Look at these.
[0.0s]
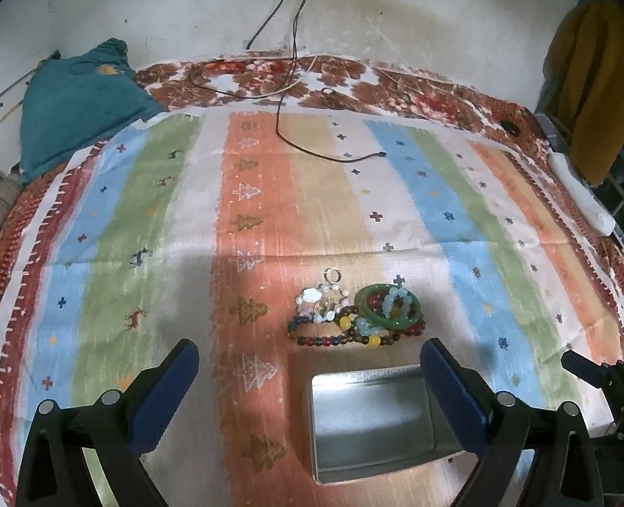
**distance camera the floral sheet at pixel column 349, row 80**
711mm

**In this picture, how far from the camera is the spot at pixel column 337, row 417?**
225mm

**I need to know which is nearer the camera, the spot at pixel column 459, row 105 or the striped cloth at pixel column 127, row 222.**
The striped cloth at pixel column 127, row 222

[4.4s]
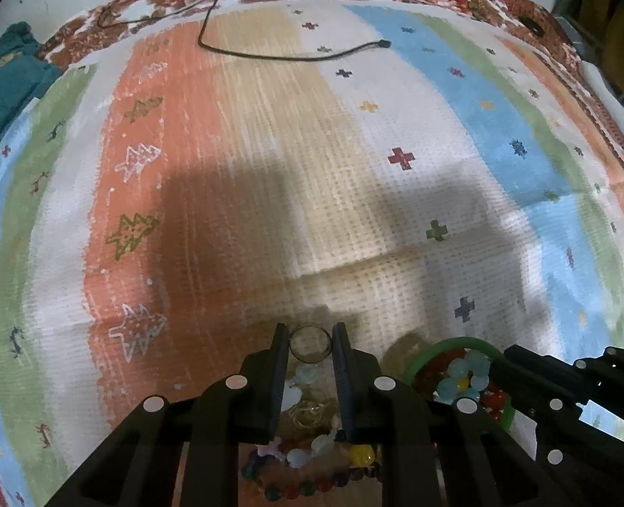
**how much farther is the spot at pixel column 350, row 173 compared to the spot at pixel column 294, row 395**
49mm

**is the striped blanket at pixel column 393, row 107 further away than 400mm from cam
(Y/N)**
N

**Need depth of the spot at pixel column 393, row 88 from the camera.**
207mm

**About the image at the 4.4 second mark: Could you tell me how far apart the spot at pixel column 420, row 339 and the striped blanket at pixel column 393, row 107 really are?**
180mm

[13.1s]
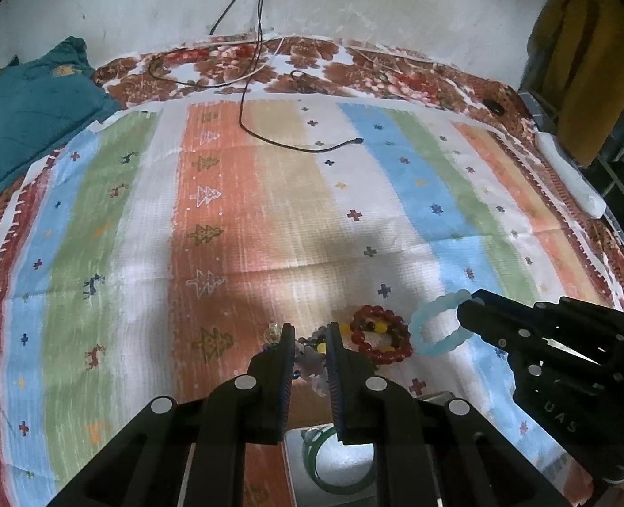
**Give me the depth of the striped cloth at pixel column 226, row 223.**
314mm

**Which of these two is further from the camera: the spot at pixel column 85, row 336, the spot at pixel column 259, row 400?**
The spot at pixel column 85, row 336

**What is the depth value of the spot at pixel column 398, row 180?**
411mm

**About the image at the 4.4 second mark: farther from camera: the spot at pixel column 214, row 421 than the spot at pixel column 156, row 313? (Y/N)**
N

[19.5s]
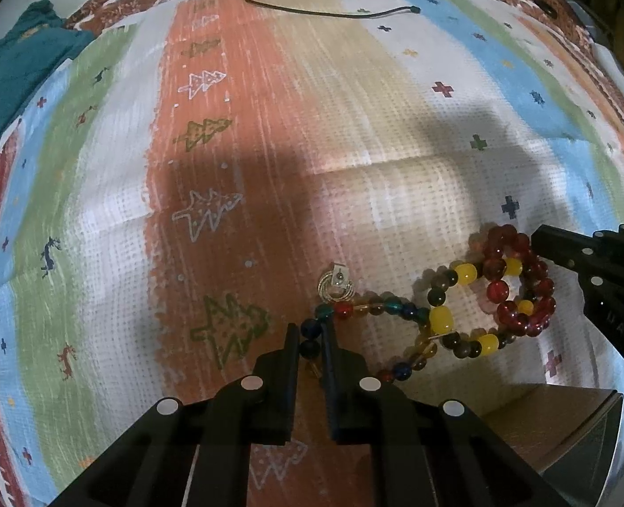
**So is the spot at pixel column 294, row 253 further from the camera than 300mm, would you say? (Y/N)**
N

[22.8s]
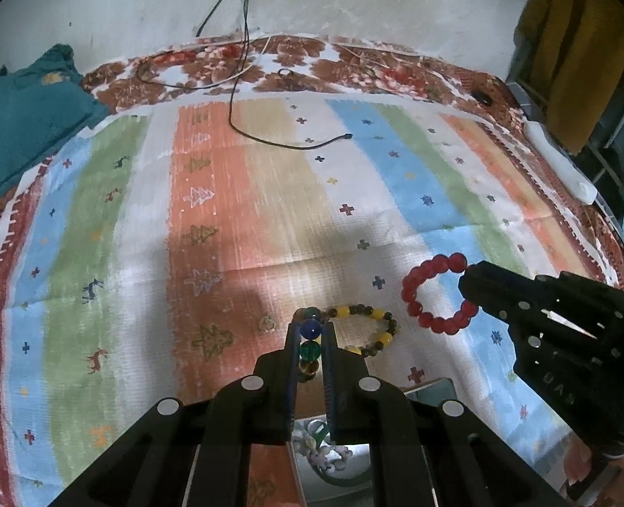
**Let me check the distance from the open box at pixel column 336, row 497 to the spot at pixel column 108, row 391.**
238mm

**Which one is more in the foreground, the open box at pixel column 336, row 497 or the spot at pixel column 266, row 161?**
The open box at pixel column 336, row 497

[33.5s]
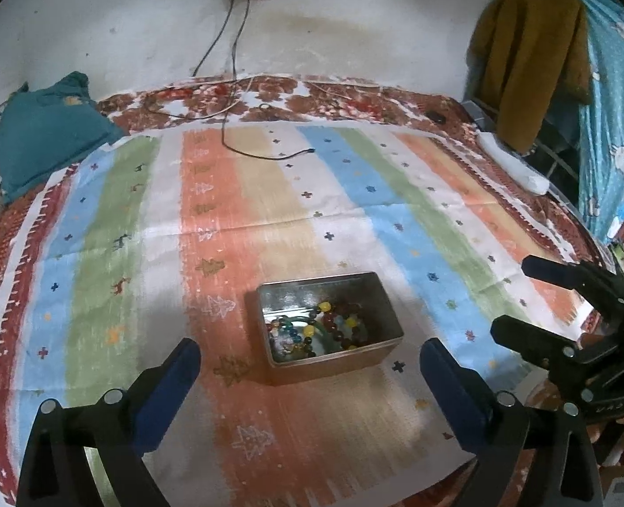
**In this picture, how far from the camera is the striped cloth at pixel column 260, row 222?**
432mm

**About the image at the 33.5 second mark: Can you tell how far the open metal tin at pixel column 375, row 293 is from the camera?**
308mm

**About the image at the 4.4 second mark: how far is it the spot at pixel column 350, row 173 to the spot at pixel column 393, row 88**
117mm

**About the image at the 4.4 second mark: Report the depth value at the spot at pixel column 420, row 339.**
138mm

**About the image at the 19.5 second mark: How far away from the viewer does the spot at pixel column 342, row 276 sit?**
135mm

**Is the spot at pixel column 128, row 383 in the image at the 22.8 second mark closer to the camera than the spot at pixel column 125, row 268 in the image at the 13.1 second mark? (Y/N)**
Y

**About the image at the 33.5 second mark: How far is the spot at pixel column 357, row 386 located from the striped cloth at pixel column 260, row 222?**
288mm

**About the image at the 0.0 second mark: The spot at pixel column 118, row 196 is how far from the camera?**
360mm

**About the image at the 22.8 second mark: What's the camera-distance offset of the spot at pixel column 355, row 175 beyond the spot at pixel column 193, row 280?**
136mm

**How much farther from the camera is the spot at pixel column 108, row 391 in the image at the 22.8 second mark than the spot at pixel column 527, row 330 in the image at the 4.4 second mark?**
46mm

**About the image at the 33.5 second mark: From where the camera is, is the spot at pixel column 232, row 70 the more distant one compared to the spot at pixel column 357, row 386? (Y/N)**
Y

